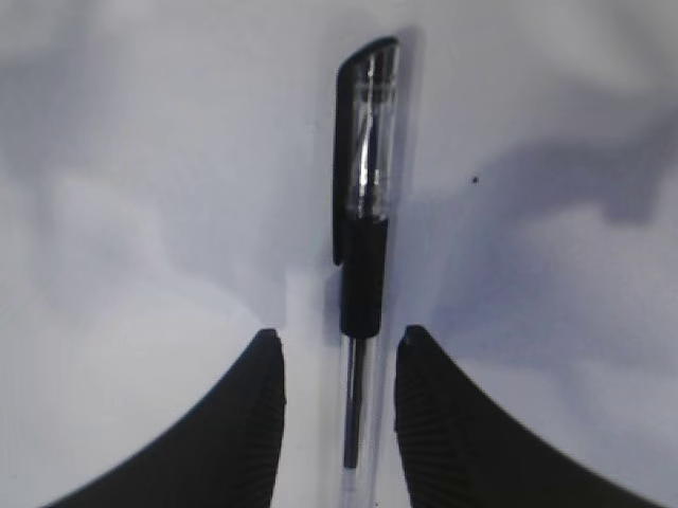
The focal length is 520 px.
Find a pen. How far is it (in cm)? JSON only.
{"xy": [366, 78], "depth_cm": 10.6}
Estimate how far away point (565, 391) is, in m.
0.135
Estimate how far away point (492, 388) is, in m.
0.137
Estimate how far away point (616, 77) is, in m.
0.107
